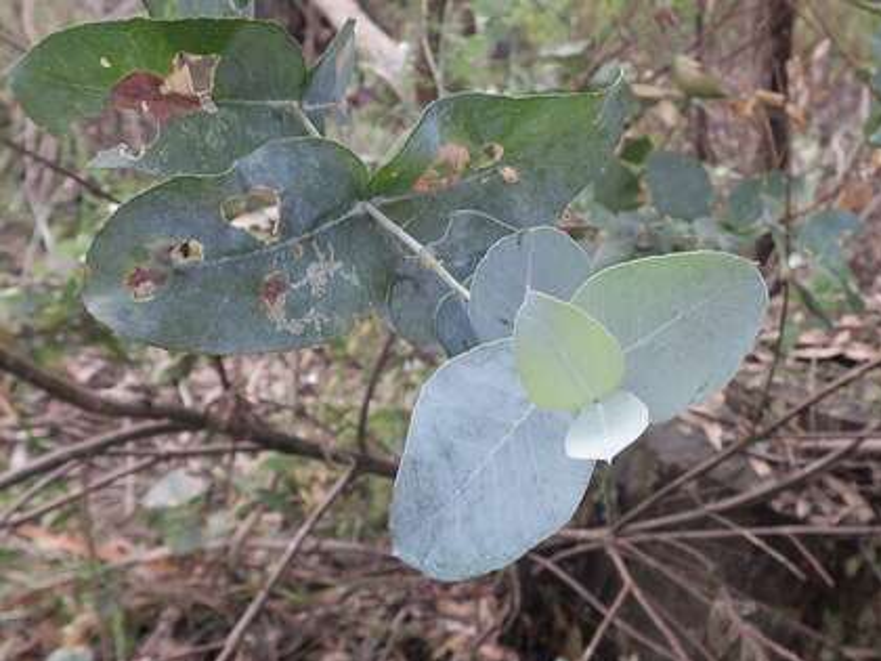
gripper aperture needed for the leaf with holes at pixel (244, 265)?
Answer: 44 millimeters
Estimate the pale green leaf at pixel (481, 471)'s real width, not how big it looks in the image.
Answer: 41 millimeters
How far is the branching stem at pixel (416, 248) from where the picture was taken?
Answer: 359 millimeters
